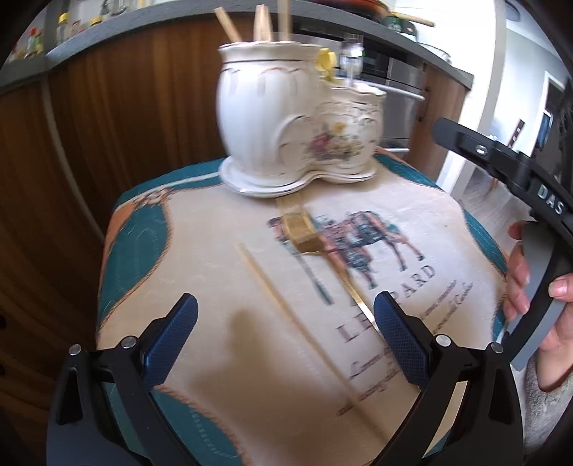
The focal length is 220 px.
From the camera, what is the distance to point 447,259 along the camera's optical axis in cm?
17.4

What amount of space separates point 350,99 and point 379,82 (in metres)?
0.495

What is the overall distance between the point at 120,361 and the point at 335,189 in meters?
0.240

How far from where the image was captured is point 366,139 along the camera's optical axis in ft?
0.629

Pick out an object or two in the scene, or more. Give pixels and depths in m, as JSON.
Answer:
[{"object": "gold fork", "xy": [304, 233], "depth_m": 0.190}, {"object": "cream two-pot ceramic utensil holder", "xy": [297, 125], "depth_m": 0.157}]

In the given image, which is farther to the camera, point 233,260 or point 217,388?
point 233,260

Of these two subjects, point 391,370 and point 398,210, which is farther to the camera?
point 398,210

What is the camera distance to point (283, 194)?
0.665 feet

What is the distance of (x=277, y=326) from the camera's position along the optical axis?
0.133 m

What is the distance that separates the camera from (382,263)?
6.77 inches

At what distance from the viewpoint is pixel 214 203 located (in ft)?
0.692

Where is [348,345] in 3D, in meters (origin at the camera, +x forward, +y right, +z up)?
(0.125, 0.042, -0.070)

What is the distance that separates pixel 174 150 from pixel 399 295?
47.9cm

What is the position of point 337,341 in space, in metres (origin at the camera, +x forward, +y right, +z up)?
(0.127, 0.034, -0.068)

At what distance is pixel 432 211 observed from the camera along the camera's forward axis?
0.741ft

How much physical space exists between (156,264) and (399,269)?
0.663 ft

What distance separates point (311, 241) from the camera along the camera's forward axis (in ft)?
0.607

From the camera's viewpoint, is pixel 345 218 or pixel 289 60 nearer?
pixel 289 60
